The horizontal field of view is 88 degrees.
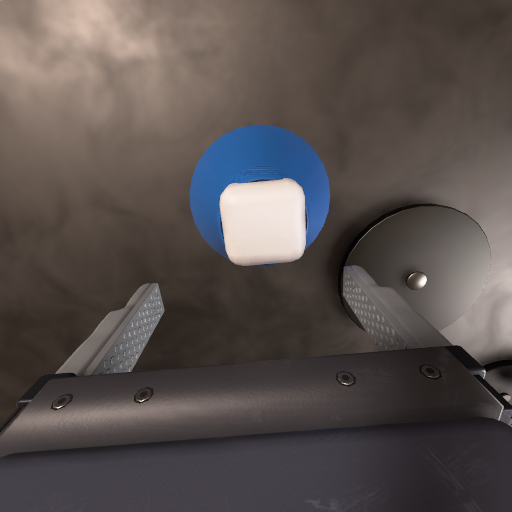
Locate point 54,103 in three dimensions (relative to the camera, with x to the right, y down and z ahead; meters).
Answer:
(-0.154, -0.117, 0.203)

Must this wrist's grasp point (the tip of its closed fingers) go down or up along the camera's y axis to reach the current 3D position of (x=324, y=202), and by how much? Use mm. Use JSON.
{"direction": "up", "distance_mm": 46}

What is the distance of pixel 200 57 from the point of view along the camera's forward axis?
194mm

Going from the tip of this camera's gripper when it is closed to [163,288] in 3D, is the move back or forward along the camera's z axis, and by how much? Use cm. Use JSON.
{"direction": "forward", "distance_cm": 9.8}

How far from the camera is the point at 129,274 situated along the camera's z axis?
0.26 meters

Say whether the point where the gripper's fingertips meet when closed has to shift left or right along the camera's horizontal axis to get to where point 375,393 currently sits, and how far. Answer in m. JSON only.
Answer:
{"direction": "right", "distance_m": 0.030}

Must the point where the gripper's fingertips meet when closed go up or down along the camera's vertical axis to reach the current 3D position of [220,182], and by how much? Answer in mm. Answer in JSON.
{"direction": "up", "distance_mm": 51}

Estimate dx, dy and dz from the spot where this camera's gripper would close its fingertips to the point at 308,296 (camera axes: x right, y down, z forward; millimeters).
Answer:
(55, 20, 103)

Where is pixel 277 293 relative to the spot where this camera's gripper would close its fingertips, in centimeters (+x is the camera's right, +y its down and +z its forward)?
(2.4, 1.7, 10.1)

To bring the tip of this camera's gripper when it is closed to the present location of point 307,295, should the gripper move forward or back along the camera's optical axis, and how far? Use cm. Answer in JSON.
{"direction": "forward", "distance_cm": 10.3}

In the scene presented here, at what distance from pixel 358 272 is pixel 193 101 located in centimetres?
17.5

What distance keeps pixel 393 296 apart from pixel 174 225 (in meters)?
0.18

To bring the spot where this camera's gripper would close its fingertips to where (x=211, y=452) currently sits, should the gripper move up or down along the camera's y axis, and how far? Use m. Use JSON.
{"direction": "down", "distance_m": 0.018}

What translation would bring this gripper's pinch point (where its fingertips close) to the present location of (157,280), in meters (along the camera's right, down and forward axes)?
(-0.093, 0.004, 0.095)

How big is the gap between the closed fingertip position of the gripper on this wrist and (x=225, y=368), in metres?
0.09

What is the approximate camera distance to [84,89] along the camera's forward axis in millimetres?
200

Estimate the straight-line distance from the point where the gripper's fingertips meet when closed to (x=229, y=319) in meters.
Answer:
0.12

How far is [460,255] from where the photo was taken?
242mm

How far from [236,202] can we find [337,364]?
54mm

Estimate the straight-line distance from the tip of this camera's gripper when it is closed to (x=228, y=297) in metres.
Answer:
0.11
